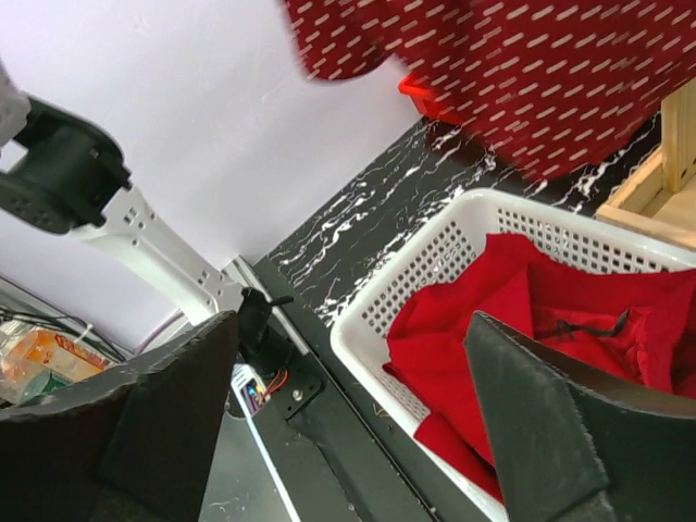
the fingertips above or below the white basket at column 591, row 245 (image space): below
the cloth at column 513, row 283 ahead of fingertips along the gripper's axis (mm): 176
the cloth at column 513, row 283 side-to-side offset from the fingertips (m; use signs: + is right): 0.162
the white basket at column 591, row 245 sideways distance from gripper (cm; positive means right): 23.8
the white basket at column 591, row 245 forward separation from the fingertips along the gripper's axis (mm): 202
